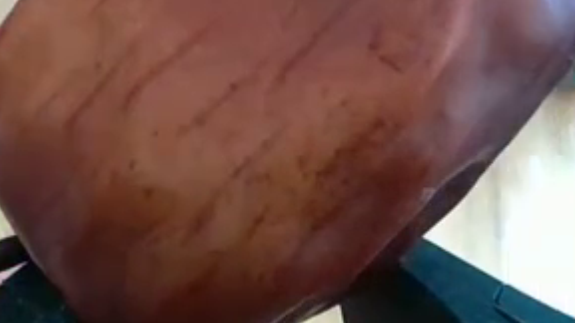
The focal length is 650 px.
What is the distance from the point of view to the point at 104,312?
0.07 meters

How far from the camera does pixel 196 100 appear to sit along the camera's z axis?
0.06m

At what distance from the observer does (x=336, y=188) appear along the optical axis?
0.06 meters

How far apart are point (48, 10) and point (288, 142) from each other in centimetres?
3.0

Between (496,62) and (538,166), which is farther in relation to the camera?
(538,166)

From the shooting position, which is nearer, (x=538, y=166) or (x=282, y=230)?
(x=282, y=230)

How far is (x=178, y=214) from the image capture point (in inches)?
2.47

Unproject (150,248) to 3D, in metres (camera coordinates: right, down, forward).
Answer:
(-0.014, 0.009, 0.063)

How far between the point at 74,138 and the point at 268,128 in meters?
0.02

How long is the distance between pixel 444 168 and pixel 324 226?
0.043ft

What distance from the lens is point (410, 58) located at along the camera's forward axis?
62 mm

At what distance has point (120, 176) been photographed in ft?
0.21

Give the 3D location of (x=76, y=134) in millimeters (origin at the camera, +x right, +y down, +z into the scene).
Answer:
(-22, -3, 65)

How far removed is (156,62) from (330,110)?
18 mm

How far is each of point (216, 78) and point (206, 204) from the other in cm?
1.2

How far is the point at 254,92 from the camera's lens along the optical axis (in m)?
0.06

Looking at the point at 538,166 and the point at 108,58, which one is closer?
the point at 108,58

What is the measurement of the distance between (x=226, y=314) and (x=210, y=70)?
24 mm

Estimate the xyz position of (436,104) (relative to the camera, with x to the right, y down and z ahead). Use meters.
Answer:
(0.013, -0.005, 0.063)

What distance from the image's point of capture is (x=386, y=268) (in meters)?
0.09

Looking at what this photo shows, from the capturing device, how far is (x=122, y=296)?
2.53 inches
